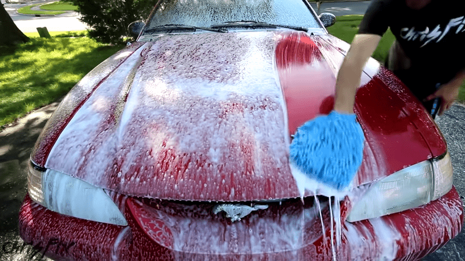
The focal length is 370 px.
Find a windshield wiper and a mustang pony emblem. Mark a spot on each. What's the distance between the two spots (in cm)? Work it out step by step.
Windshield wiper: pixel (258, 24), depth ≈ 209.3 cm
Mustang pony emblem: pixel (237, 210), depth ≈ 112.4 cm
Gap across the image ≈ 84.9 cm
Depth gap = 209.3 − 112.4 = 96.9 cm
Straight-line distance = √(gap across the image² + depth gap²) = √(84.9² + 96.9²) = 128.8 cm
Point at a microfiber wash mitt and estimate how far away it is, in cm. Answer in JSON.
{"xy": [329, 149], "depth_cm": 116.9}
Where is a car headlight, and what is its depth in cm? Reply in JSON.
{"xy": [405, 190], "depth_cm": 121.8}
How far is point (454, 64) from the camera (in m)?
1.627
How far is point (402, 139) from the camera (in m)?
1.220
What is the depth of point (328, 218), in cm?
114.9
